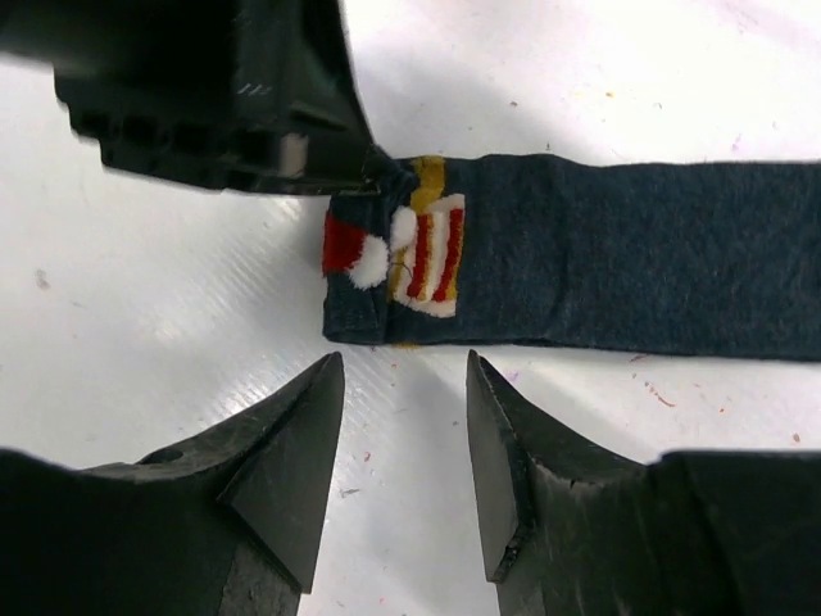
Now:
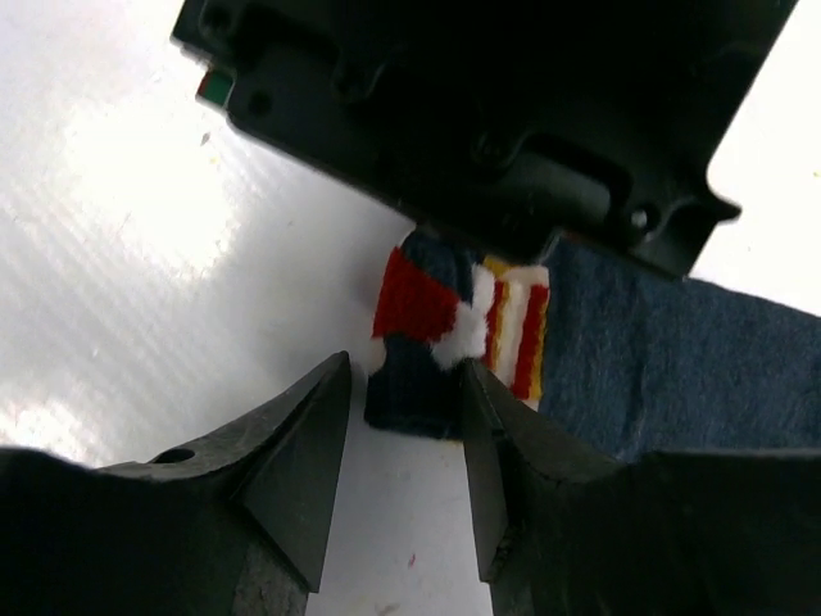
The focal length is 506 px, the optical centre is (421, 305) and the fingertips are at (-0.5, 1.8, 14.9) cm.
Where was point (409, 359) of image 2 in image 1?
[337, 285]
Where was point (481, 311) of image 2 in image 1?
[403, 240]
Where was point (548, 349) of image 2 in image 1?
[463, 257]
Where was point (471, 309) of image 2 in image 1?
[389, 241]
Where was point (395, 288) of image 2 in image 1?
[326, 239]
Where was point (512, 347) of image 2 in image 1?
[440, 262]
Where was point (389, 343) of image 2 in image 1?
[328, 279]
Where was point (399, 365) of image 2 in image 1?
[333, 291]
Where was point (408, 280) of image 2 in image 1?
[330, 229]
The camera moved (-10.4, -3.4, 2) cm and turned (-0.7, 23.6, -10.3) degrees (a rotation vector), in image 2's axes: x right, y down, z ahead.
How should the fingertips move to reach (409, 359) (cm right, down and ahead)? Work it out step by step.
Same point in image 1: (337, 285)
Lens distortion: small
With the camera's turn undone = (337, 285) rotated by (0.7, -23.6, 10.3) degrees = (100, 236)
Disparity in x = 100 − 409 = -309 px
Pixels from centre = 100 − 421 = -321 px
Depth = (focal length × move right − pixels from centre × move ahead) ÷ disparity = (506 × (-10.4) − (-321) × 2) ÷ (-309) = (-5262.4 − (-642)) ÷ (-309) = -4620.4 ÷ (-309) = 15.0 cm
Right of the camera = (x − centre x) × depth ÷ focal length = (409 − 421) × 15.0 ÷ 506 = -0.4 cm
Down from the camera = (y − centre y) × depth ÷ focal length = (359 − 305) × 15.0 ÷ 506 = 1.6 cm
Offset = (right, down, depth) − fingertips = (-0.4, 1.6, 15.0) − (-0.5, 1.8, 14.9) = (0.1, -0.2, 0.1) cm
Between the fingers? yes
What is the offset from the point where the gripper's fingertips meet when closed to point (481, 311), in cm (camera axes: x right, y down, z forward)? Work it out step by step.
Same point in image 1: (403, 240)
Lens distortion: small
With the camera's turn undone = (403, 240) rotated by (0.7, -23.6, 10.3) degrees = (194, 204)
Disparity in x = 194 − 481 = -287 px
Pixels from centre = 194 − 421 = -227 px
Depth = (focal length × move right − pixels from centre × move ahead) ÷ disparity = (506 × (-10.4) − (-227) × 2) ÷ (-287) = (-5262.4 − (-454)) ÷ (-287) = -4808.4 ÷ (-287) = 16.8 cm
Right of the camera = (x − centre x) × depth ÷ focal length = (481 − 421) × 16.8 ÷ 506 = 2.0 cm
Down from the camera = (y − centre y) × depth ÷ focal length = (311 − 305) × 16.8 ÷ 506 = 0.2 cm
Offset = (right, down, depth) − fingertips = (2.0, 0.2, 16.8) − (-0.5, 1.8, 14.9) = (2.5, -1.6, 1.9) cm
Between the fingers? no
